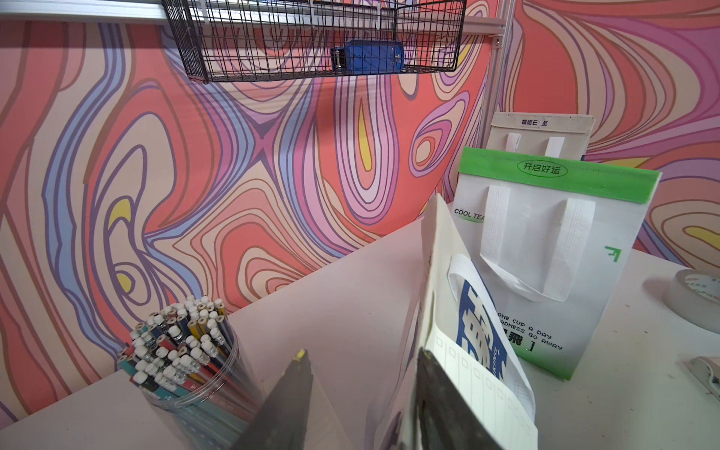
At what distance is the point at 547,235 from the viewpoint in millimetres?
311

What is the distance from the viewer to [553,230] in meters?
0.306

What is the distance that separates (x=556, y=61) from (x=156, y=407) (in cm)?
94.5

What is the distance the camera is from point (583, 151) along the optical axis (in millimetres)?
508

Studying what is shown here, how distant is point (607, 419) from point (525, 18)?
2.658 ft

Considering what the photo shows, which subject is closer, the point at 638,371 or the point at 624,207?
the point at 624,207

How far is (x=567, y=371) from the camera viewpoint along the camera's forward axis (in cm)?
34.1

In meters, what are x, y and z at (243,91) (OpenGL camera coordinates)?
(-0.189, 0.195, -0.403)

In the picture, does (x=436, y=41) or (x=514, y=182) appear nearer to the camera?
(x=514, y=182)

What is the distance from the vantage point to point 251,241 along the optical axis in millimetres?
488

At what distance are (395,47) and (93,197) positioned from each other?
46.2 centimetres

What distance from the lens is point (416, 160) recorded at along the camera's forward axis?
69.9cm

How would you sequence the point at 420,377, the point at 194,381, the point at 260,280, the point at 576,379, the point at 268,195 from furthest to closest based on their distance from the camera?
the point at 260,280, the point at 268,195, the point at 576,379, the point at 194,381, the point at 420,377

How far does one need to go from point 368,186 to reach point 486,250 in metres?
0.339

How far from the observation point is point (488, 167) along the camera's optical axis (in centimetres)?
34.4

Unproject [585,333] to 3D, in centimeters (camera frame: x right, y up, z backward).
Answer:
(27.7, -13.0, -31.1)

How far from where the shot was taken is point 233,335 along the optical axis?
25.7 centimetres

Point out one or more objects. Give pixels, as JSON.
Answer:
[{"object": "receipt", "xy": [479, 374]}]
